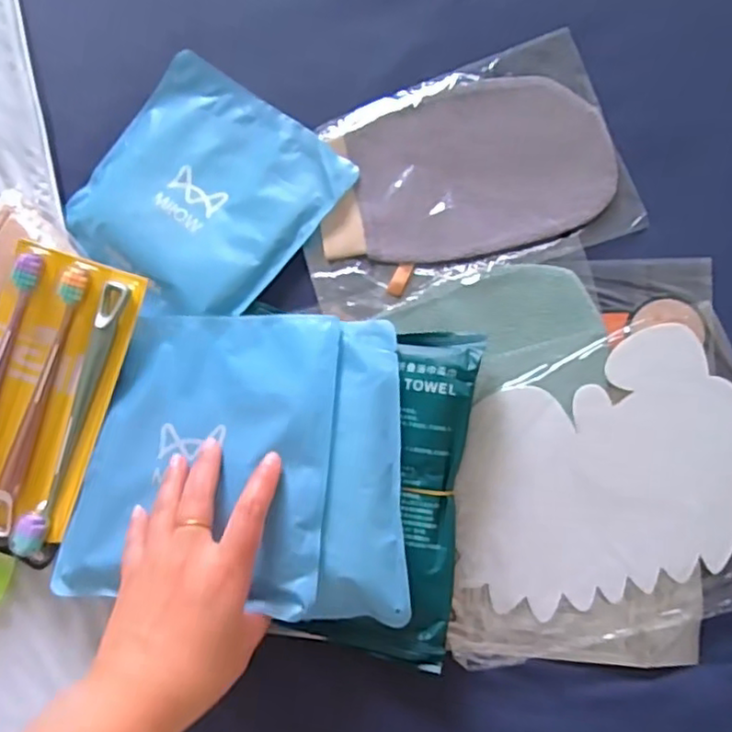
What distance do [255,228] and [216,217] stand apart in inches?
1.25

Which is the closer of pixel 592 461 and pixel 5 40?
pixel 592 461

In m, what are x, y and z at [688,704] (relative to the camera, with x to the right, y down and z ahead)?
(0.195, 0.205, 0.383)

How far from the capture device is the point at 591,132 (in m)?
0.422

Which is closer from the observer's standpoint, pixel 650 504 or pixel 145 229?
pixel 650 504

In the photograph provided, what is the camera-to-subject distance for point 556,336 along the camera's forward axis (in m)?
0.413

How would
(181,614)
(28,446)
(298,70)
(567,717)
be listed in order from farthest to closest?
(298,70)
(28,446)
(567,717)
(181,614)

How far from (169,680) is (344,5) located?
1.514ft

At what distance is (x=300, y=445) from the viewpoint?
0.383m

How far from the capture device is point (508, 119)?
1.422 ft

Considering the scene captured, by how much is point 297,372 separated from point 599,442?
0.642 feet

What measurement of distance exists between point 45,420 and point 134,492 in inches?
3.41

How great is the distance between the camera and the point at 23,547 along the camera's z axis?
1.357 feet

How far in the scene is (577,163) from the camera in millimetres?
422

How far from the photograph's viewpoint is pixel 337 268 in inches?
17.54

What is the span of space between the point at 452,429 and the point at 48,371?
0.273m

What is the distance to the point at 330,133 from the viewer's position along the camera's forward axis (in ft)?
1.493

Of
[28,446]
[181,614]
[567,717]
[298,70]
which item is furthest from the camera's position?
[298,70]

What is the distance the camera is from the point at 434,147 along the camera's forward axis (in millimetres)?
441

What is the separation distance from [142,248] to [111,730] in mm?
314

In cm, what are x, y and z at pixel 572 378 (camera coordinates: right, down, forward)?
(13.3, 0.8, 40.9)

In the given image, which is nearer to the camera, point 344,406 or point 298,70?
point 344,406

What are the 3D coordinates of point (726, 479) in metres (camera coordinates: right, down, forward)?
(0.220, 0.070, 0.388)
